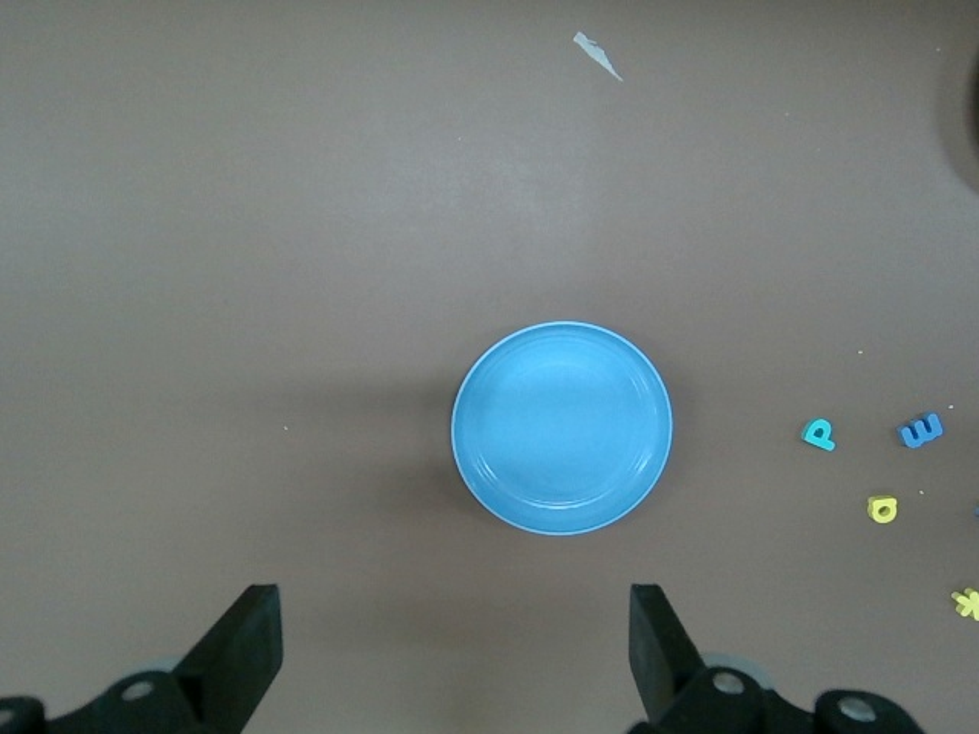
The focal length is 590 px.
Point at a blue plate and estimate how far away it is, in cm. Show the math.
Location: (562, 419)
Endpoints: (484, 505), (639, 351)
Size in pixels = sqrt((639 - 484)**2 + (505 - 351)**2) = 218 px
True size ~ 19.6 cm
Depth = focal length * true size / size in pixels = 590 * 19.6 / 218 = 53.0 cm
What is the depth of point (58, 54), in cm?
48.9
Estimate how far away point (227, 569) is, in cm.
56.6
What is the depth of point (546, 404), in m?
0.541
